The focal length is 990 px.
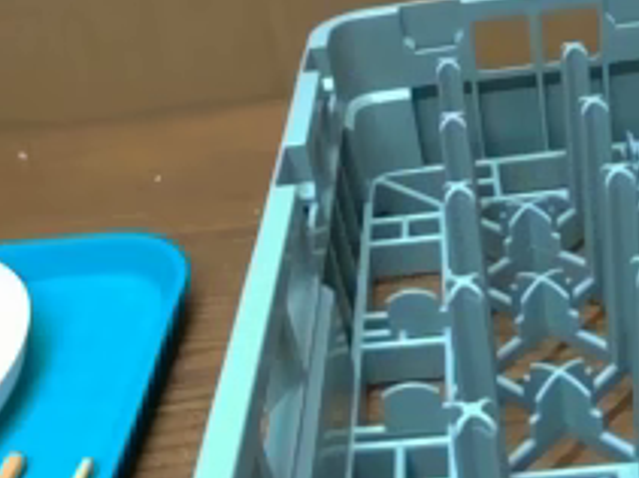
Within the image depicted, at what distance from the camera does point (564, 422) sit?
0.333m

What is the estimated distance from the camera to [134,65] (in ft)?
2.140

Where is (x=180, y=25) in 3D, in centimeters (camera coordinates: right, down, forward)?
(-8.9, -13.8, 63.2)

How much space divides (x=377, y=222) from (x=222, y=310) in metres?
0.080

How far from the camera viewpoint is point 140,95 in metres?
0.664

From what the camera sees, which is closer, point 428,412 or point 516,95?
point 428,412

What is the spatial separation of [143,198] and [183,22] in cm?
13.2

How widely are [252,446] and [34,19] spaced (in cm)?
48.0

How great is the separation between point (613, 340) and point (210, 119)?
362 mm

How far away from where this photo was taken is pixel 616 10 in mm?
441

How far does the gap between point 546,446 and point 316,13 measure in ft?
1.186

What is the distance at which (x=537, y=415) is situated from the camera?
1.066 feet

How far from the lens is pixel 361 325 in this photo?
1.299 ft

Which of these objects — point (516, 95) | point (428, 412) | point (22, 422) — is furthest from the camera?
point (516, 95)

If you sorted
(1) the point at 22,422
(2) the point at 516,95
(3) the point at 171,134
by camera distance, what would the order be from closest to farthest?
(1) the point at 22,422 → (2) the point at 516,95 → (3) the point at 171,134

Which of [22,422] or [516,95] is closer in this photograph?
[22,422]

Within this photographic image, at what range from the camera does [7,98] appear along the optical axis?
26.84 inches

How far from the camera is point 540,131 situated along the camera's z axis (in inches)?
18.60

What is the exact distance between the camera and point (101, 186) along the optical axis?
0.589m

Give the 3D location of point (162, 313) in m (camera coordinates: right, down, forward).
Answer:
(-0.069, 0.032, 0.455)

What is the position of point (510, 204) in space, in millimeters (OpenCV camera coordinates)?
(83, -15, 419)
